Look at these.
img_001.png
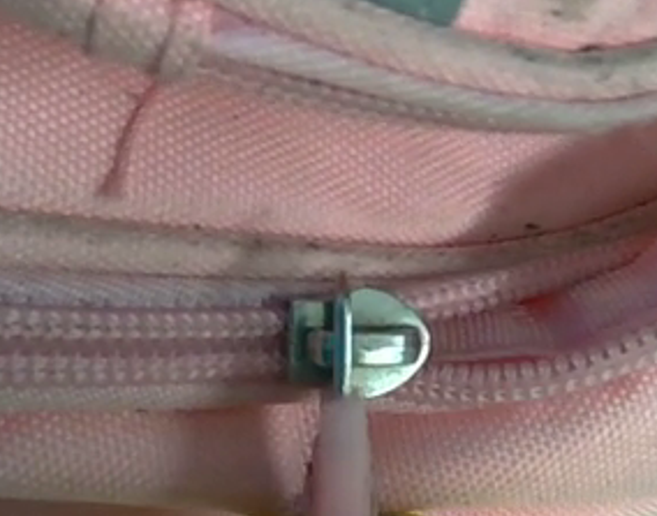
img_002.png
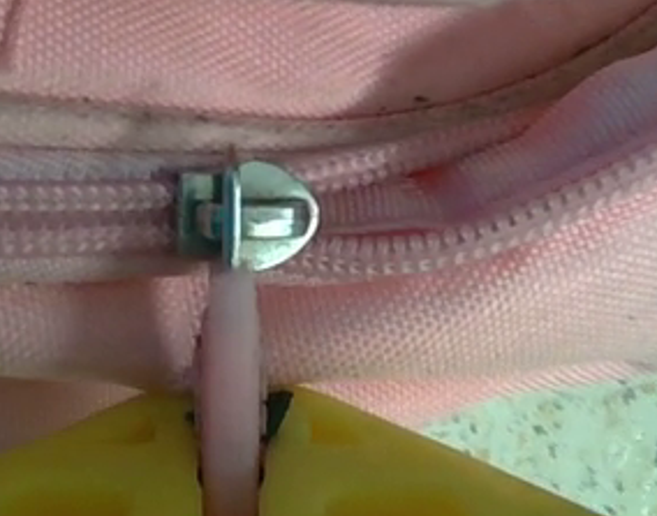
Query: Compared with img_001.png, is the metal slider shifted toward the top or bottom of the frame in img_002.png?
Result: top
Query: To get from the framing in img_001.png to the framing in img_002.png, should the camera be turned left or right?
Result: right
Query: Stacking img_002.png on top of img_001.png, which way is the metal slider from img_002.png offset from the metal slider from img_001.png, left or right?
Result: left
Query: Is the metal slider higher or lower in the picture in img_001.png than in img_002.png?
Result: lower
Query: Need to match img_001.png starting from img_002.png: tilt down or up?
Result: up
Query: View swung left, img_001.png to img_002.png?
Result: no
